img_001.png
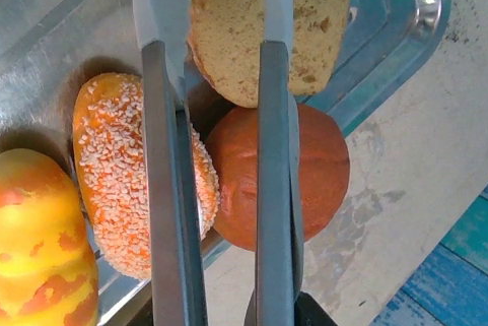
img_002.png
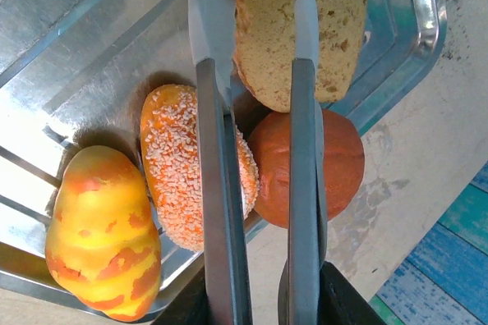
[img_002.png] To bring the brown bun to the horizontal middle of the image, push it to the left.
